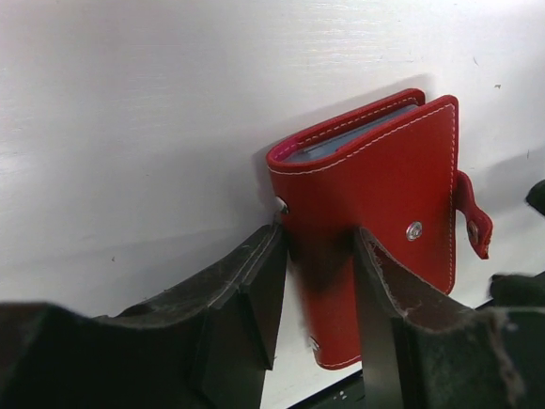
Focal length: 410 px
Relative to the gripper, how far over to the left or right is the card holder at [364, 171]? 16 millimeters to the right
